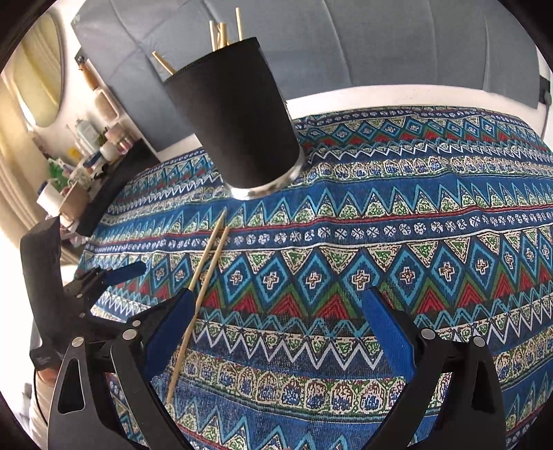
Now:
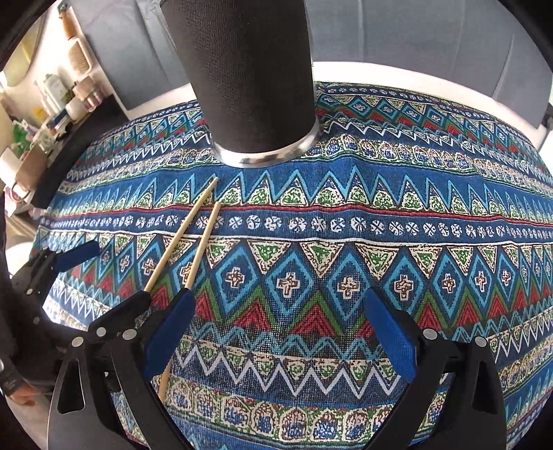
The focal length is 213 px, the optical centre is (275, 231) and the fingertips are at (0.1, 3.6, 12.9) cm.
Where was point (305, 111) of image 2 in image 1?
[285, 151]
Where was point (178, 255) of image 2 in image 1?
[199, 266]
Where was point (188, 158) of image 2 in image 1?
[207, 194]
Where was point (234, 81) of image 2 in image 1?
[228, 135]
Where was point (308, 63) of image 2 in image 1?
[284, 115]
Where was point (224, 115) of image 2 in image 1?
[225, 161]
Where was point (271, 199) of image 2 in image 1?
[264, 221]
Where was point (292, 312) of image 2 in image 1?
[272, 299]
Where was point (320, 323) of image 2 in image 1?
[291, 307]
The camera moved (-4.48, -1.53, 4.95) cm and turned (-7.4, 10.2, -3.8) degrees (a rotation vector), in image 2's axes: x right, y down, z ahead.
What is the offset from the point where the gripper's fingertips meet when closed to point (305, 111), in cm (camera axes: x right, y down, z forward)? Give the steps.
Match in image 1: (285, 151)
Lens distortion: large, but it mostly cancels out here
With the camera's turn undone = (285, 151) rotated by (7.4, -10.2, 3.8) degrees = (253, 117)
Parallax in x = 253 - 305 = -52 px
Pixels from centre = 253 - 275 = -22 px
Depth = (focal length · move right - pixels from centre · move ahead) / parallax = (213 · (-4.48) - (-22) · 4.95) / (-52) = (-954.24 - (-108.9)) / (-52) = -845.34 / (-52) = 16.3 cm
Right of the camera ≈ 2.6 cm
Down from the camera ≈ -10.4 cm
Offset = (right, down, depth) - fingertips = (2.6, -10.4, 16.3) - (0.1, 3.6, 12.9) = (2.5, -14.0, 3.4) cm
Between the fingers? no
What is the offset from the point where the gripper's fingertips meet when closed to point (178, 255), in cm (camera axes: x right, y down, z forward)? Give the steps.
Match in image 1: (199, 266)
Lens distortion: small
With the camera's turn undone = (199, 266) rotated by (7.4, -10.2, 3.8) degrees = (153, 233)
Parallax in x = 153 - 178 = -25 px
Pixels from centre = 153 - 275 = -122 px
Depth = (focal length · move right - pixels from centre · move ahead) / parallax = (213 · (-4.48) - (-122) · 4.95) / (-25) = (-954.24 - (-603.9)) / (-25) = -350.34 / (-25) = 14.0 cm
Right of the camera ≈ -6.9 cm
Down from the camera ≈ 1.8 cm
Offset = (right, down, depth) - fingertips = (-6.9, 1.8, 14.0) - (0.1, 3.6, 12.9) = (-7.0, -1.8, 1.1) cm
Between the fingers? no
